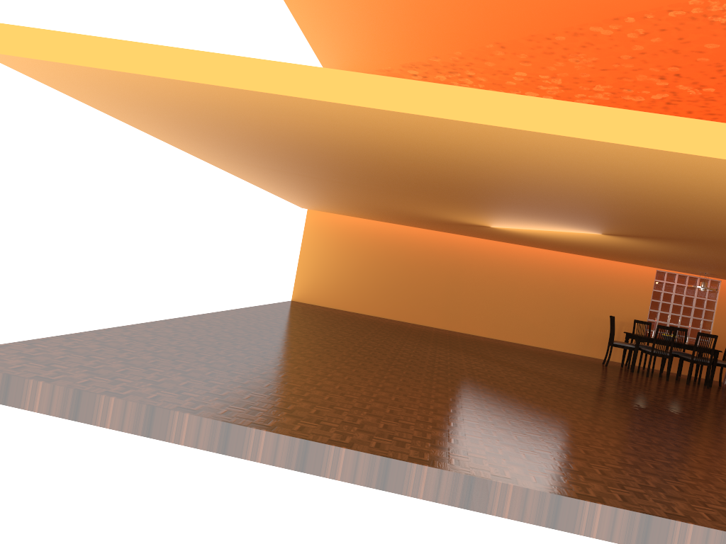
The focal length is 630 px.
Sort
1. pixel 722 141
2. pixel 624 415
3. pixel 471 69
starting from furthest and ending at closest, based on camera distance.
pixel 471 69
pixel 624 415
pixel 722 141

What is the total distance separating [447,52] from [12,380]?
7612 millimetres

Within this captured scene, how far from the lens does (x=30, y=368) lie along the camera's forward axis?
11.9ft

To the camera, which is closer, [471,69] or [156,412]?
[156,412]

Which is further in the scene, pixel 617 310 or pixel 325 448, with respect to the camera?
pixel 617 310

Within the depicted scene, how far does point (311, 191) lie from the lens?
7.99 meters

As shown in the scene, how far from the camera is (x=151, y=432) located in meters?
3.31

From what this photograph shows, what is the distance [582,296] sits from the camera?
11.1 meters

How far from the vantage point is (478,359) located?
786 cm

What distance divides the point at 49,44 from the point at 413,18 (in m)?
5.72

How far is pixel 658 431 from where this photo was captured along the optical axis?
5176 mm

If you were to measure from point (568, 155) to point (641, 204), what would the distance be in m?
1.47

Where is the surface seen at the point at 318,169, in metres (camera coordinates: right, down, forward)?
(-0.41, -0.95, 5.81)

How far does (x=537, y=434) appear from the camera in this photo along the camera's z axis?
4252 mm

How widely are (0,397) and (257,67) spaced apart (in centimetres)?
225

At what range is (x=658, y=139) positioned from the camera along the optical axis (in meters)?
2.99

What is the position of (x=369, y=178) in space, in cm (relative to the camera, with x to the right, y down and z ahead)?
(6, -86, 583)

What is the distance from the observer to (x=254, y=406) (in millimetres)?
3676

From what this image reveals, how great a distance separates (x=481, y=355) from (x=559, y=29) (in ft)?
13.9

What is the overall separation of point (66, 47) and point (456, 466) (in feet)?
9.95

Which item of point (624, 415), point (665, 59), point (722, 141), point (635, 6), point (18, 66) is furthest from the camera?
point (665, 59)

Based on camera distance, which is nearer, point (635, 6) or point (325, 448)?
point (325, 448)

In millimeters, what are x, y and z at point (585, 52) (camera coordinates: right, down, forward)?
(2941, -2904, 8293)
